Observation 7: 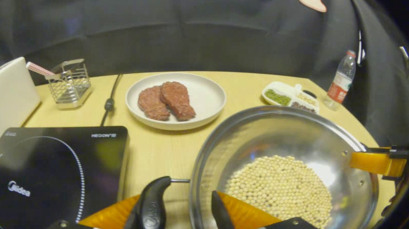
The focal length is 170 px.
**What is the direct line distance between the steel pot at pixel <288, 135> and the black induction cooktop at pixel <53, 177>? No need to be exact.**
34cm.

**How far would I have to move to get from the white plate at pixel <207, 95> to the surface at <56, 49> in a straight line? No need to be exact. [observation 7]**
55cm.

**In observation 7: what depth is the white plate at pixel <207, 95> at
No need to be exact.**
39cm.

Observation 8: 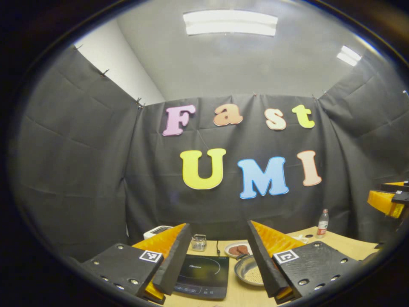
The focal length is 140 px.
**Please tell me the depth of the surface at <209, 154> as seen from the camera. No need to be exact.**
104cm.

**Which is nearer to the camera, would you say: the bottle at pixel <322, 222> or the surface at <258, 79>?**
The bottle at pixel <322, 222>.

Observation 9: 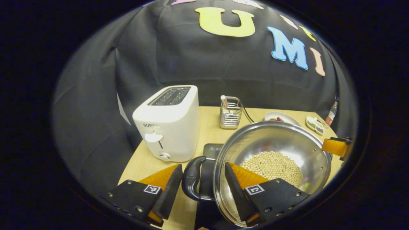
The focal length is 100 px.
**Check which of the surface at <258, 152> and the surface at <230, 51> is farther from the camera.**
The surface at <230, 51>.

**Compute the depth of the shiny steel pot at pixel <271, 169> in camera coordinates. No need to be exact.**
17cm.

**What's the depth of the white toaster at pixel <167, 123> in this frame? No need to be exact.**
17cm.

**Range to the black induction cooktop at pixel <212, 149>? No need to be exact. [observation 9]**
25cm.

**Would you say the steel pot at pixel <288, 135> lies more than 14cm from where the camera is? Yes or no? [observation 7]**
Yes.

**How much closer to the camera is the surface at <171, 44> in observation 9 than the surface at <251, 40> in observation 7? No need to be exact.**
15cm.

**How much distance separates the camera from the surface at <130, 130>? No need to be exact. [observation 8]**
125cm.

